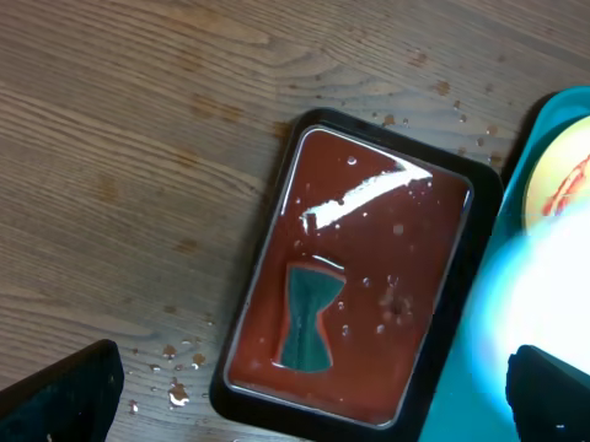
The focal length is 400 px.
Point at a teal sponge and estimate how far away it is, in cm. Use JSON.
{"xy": [309, 318], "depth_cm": 36.1}
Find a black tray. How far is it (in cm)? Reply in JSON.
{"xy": [255, 308], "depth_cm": 36.2}
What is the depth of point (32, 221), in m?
0.34
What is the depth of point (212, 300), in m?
0.36
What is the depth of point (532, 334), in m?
0.39
